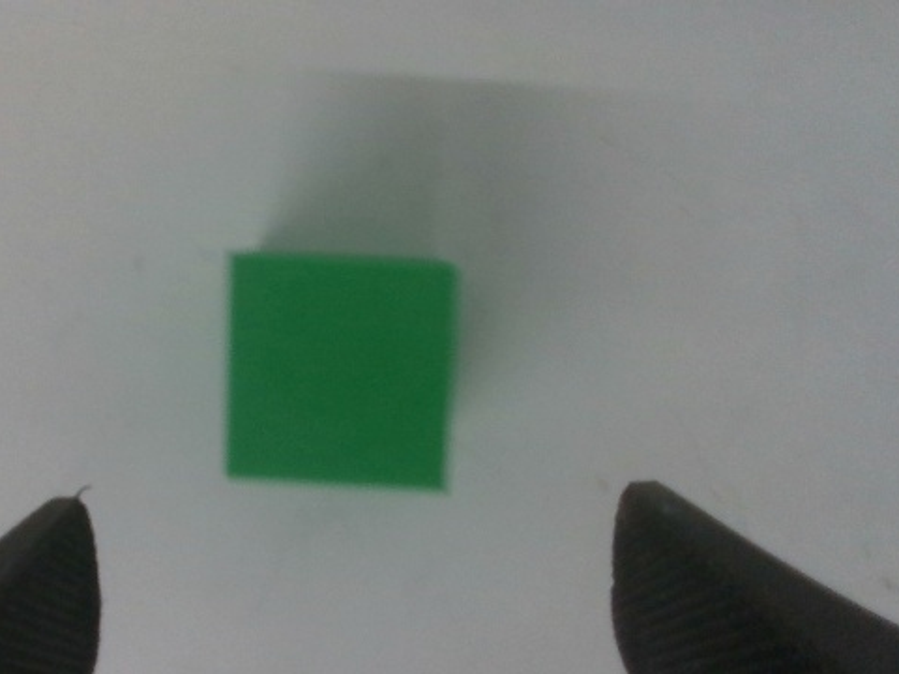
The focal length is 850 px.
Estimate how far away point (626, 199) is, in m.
0.230
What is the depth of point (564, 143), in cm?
22.9
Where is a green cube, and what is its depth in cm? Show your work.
Location: (339, 319)
Edge pixels: (334, 481), (345, 257)
Size in pixels = sqrt((345 - 334)^2 + (481 - 257)^2) = 224 px
Actual size: about 4.9 cm
Depth = focal length * actual size / size in pixels = 850 * 4.9 / 224 = 18.6 cm
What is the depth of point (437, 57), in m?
0.229
